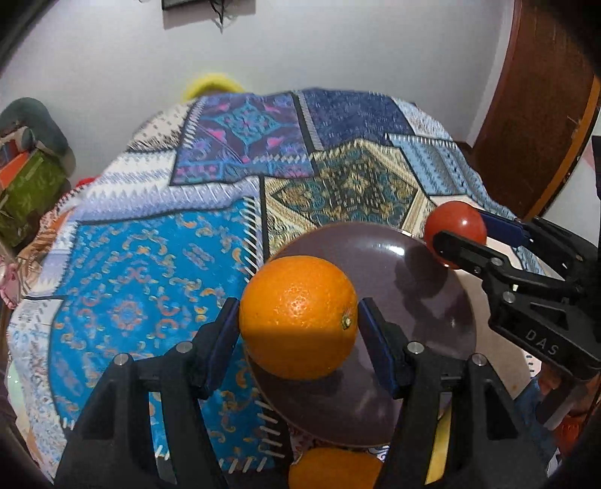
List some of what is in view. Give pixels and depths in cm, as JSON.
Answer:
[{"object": "dark plate", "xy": [425, 301], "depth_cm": 18.4}, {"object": "orange", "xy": [298, 318], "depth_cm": 9.3}]

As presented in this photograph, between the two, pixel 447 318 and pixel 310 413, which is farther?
pixel 447 318

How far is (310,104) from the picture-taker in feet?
1.297

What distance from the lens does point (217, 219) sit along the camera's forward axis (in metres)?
0.241

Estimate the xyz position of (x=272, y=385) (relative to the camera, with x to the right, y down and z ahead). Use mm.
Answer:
(-20, 96, 134)

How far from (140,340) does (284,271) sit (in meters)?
0.145

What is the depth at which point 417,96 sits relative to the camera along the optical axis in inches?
46.01

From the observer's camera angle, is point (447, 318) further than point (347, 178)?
No

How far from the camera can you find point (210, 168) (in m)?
0.278

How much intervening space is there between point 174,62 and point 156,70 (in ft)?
0.304

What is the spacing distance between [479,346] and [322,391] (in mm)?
159

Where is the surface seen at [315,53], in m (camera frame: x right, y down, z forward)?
(0.070, -0.934, 0.855)

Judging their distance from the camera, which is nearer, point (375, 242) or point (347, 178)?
point (375, 242)

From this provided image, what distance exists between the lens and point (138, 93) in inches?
28.07

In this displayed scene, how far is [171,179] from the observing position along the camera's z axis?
0.849 ft

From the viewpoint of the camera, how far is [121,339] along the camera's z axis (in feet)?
0.445

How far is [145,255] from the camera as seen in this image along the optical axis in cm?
19.8

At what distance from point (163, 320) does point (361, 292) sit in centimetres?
17.0
